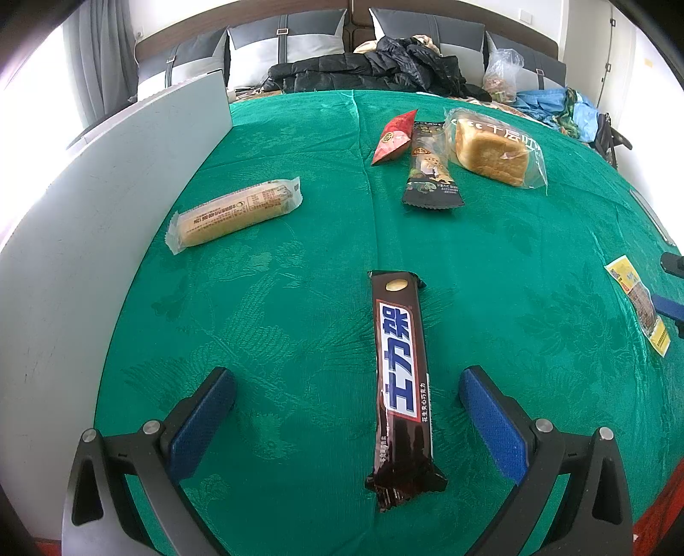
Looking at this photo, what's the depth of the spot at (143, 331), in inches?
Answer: 5.0 in
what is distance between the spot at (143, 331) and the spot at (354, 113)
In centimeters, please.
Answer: 37.1 cm
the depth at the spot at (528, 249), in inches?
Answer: 6.3 in
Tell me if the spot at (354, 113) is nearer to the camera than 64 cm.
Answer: Yes
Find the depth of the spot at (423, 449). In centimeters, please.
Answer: 7.8 cm
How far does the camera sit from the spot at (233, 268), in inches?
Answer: 6.0 in
